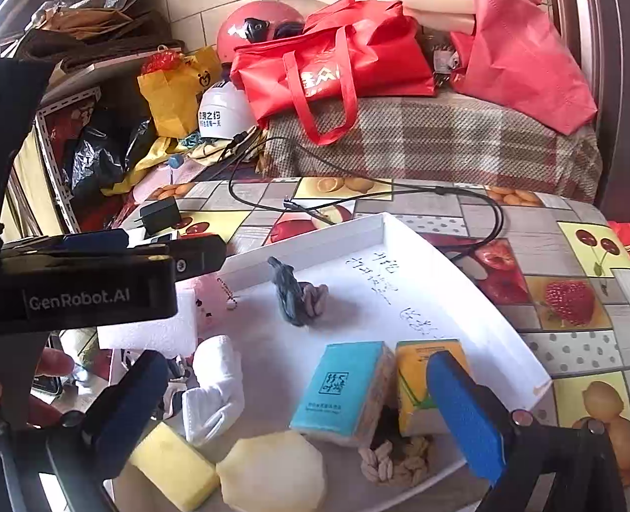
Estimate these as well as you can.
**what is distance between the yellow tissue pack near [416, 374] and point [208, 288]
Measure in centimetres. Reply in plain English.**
Around 18.5 cm, point to point.

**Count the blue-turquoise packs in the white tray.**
There is one blue-turquoise pack in the tray.

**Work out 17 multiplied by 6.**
17 multiplied by 6 is 102.

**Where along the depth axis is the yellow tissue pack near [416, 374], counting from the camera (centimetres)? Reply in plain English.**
Depth: 18.5 cm.

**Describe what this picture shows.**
A black gripper labelled GenRobot.AI reaches over a white tray holding tissue packs, a bundled white cloth item and other small objects, on a table with a fruit-patterned cover, with red bags on a plaid-covered seat behind it.

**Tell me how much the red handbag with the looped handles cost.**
I can't tell the bag's price from the photo.

